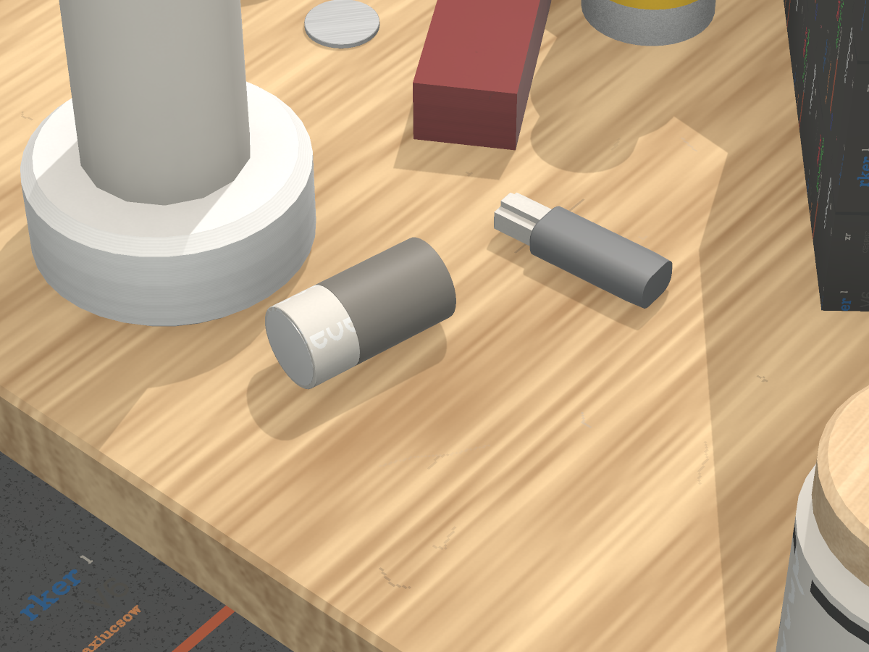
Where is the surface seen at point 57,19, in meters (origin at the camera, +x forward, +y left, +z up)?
(0.832, 0.128, 0.104)

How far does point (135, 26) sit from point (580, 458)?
0.560 feet

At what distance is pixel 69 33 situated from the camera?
68.2 cm

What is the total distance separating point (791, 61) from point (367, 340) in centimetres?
20.1

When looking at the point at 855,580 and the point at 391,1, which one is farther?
the point at 391,1

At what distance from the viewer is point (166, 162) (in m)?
0.697

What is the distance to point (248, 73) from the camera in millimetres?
810

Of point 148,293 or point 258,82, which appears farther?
point 258,82

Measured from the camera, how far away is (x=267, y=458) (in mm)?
682

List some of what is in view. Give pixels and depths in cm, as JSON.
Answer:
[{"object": "coin", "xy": [342, 24], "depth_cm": 82.6}, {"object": "battery", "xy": [360, 312], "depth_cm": 69.2}]

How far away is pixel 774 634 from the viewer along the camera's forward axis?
0.636m

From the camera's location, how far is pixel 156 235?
69.8 centimetres

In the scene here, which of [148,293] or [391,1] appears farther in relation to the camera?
[391,1]

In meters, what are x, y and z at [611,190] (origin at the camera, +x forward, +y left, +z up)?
(0.766, -0.055, 0.042)

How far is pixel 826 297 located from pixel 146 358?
200 mm

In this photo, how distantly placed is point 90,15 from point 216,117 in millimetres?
50

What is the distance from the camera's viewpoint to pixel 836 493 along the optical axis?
0.503m

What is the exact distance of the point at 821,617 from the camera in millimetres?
516
